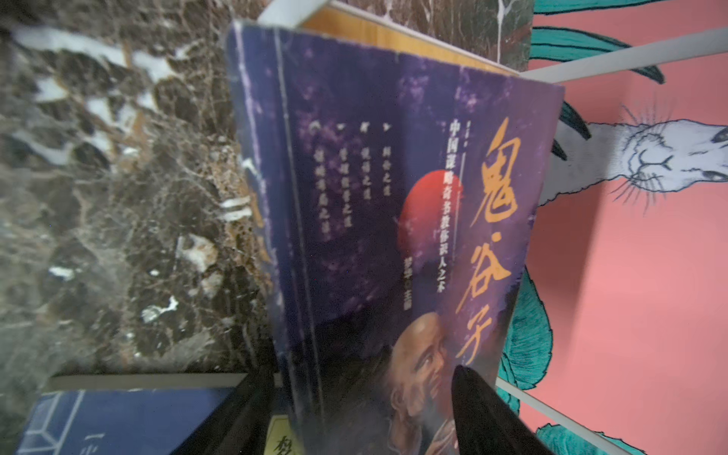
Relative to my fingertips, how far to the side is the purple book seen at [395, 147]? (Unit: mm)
12 millimetres to the right.
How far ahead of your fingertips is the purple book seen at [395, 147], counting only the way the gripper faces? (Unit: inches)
That'd be 0.9 inches.
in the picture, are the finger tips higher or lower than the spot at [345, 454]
The finger tips are higher in the picture.
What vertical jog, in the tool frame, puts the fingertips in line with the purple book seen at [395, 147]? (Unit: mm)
Move 75 millimetres up.
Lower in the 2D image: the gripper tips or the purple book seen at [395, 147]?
In the 2D image, the gripper tips appear lower than the purple book seen at [395, 147].
